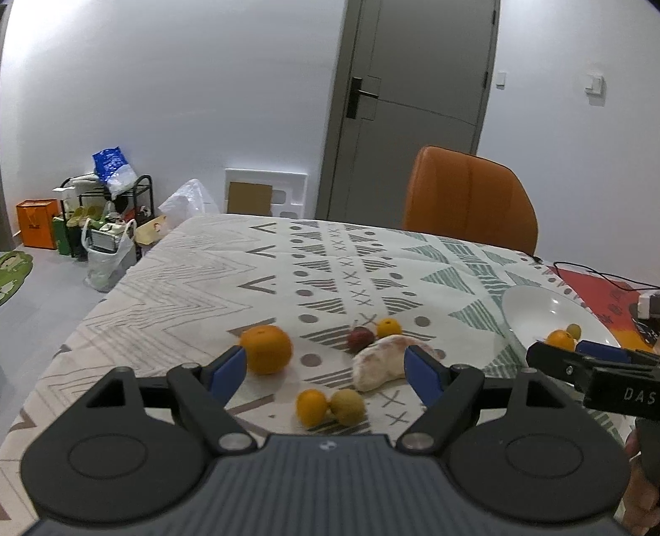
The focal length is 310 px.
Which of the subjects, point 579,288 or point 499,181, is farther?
point 499,181

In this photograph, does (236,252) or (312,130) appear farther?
(312,130)

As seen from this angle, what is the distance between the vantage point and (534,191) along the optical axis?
1183 millimetres

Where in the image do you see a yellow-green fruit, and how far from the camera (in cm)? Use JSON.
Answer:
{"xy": [347, 406], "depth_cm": 20.6}

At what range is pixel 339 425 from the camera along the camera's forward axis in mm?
210

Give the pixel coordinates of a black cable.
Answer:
(598, 275)

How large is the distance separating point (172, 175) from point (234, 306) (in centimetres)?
167.4

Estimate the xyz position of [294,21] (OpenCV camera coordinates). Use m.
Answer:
(-0.184, -1.320, 1.273)

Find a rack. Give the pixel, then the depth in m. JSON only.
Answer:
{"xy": [104, 215], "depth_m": 1.484}

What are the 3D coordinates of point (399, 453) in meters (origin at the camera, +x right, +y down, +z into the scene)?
(0.014, 0.038, 0.055)

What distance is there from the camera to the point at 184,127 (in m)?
1.51

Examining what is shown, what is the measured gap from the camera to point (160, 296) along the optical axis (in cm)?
30.3

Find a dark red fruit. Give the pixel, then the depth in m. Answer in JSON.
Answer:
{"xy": [360, 338], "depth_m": 0.276}

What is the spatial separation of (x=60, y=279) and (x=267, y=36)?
1858 millimetres

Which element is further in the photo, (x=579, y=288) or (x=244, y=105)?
(x=244, y=105)

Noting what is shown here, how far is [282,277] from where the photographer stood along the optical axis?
37.4 centimetres

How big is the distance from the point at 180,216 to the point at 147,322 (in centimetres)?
143.3

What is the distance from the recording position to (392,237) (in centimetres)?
53.1

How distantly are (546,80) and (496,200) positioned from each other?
2.795 feet

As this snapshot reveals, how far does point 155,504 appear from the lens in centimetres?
3.5

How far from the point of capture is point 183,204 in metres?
1.49

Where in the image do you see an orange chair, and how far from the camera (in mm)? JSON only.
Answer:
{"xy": [470, 194], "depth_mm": 839}
